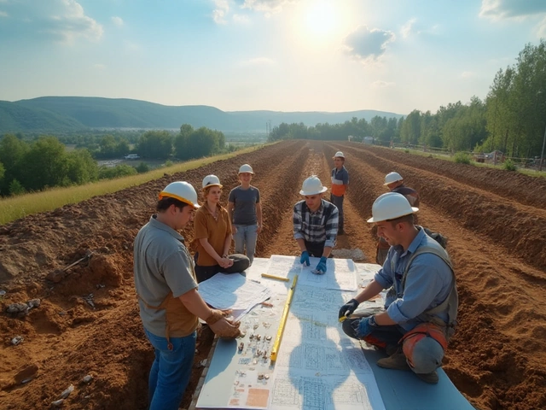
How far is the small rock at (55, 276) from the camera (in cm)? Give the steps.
Edges: (46, 279), (65, 270)
Real size ≈ 36.7 cm
Apparent size = √((65 - 46)² + (279 - 270)²) = 21 px
Focal length ≈ 320 px
Distance = focal length × real size / apparent size = 320 × 36.7 / 21 = 559.2 cm
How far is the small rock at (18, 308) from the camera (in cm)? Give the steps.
Edges: (6, 309), (29, 308)
Real size ≈ 33.2 cm
Apparent size = √((29 - 6)² + (309 - 308)²) = 23 px
Distance = focal length × real size / apparent size = 320 × 33.2 / 23 = 461.9 cm
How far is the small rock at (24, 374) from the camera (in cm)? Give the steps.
Edges: (14, 382), (38, 367)
Real size ≈ 31.8 cm
Apparent size = √((38 - 14)² + (382 - 367)²) = 28 px
Distance = focal length × real size / apparent size = 320 × 31.8 / 28 = 363.4 cm
